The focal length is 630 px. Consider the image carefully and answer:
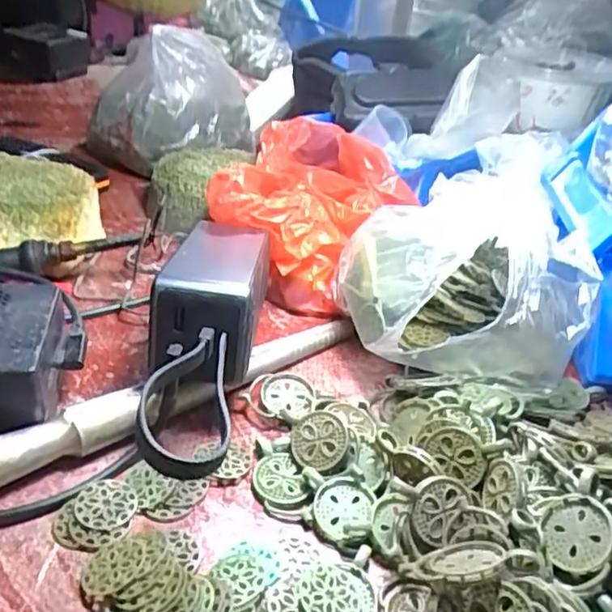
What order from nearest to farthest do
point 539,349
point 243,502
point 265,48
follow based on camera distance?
point 243,502 → point 539,349 → point 265,48

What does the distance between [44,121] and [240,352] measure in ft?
1.533

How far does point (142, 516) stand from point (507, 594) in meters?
0.154

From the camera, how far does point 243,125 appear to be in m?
0.569

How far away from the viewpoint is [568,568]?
24.6 centimetres

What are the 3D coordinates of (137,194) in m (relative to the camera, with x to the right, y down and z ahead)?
(-0.147, -0.097, 0.552)

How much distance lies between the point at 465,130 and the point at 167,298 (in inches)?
10.71

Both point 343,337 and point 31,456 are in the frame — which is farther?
point 343,337

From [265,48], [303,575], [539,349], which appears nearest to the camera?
[303,575]

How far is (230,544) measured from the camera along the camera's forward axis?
10.77 inches

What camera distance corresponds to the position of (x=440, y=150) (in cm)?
47.5

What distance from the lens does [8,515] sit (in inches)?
10.66

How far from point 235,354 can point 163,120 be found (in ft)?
0.962

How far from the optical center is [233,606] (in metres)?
0.240

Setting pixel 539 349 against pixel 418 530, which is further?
pixel 539 349

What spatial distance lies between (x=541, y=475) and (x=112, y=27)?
0.859 metres

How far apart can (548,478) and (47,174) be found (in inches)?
14.56

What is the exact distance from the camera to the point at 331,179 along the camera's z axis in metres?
0.487

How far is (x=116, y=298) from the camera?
1.359 ft

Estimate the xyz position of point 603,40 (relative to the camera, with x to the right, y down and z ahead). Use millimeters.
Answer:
(357, -318, 761)

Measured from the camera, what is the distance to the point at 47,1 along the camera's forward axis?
1013 millimetres

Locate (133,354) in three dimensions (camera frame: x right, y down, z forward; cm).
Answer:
(-10.1, 2.9, 37.0)

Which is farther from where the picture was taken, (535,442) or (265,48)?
(265,48)
